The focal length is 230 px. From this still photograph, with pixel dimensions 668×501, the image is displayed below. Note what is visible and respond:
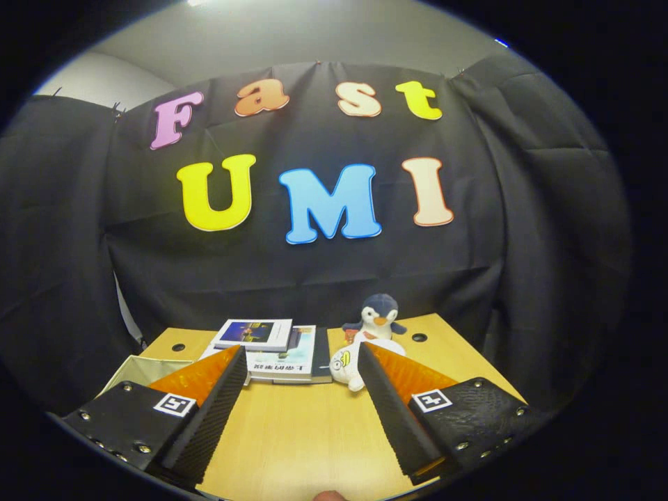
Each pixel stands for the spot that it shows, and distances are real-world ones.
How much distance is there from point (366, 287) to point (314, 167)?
0.550 meters

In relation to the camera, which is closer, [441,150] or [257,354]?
[257,354]

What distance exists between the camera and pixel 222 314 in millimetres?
839

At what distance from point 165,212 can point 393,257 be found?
37.11 inches

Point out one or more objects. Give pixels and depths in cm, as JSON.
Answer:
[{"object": "open-topped storage box", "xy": [139, 369], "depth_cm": 31.4}, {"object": "wooden table", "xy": [296, 424], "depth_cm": 35.6}, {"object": "plush penguin", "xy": [377, 316], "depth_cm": 58.6}]

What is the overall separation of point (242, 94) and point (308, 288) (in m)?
0.987

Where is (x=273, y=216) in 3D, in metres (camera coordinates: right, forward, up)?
(-0.216, 0.801, 0.143)

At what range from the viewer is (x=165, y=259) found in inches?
30.31

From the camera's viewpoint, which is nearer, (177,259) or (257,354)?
(257,354)

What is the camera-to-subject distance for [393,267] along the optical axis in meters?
0.857

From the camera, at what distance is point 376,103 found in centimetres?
74.8

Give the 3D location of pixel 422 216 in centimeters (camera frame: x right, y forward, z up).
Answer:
(34.3, 82.5, 14.9)

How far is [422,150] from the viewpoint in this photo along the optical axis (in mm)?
786

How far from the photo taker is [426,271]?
84.5cm

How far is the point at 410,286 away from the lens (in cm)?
86.0

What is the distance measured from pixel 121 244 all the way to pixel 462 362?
1.442m

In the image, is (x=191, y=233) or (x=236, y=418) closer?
(x=236, y=418)

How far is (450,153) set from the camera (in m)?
0.781
